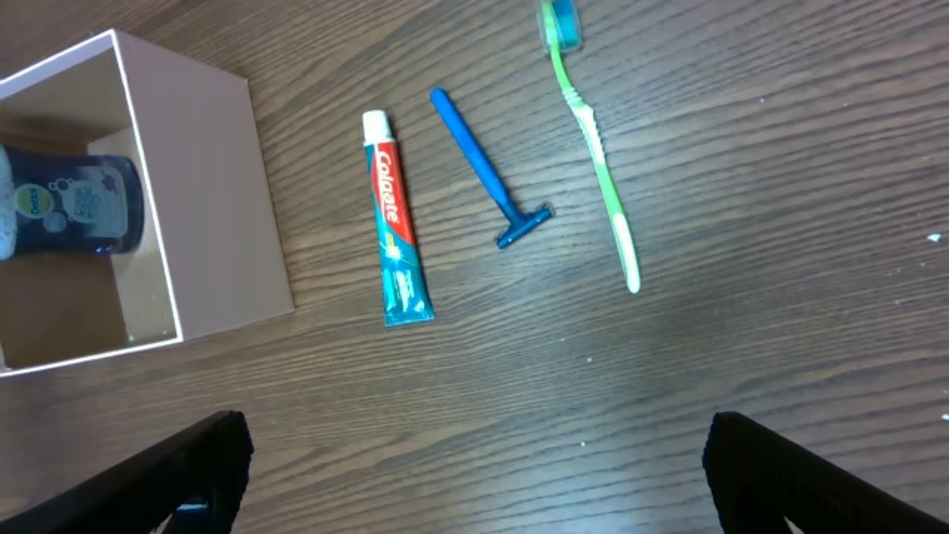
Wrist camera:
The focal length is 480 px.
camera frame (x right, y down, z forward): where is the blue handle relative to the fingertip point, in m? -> (-0.015, -0.136, 0.220)
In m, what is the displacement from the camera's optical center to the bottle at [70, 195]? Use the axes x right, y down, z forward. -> (-0.297, -0.052, 0.354)
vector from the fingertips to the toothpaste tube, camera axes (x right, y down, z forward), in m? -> (-0.041, -0.004, 0.237)
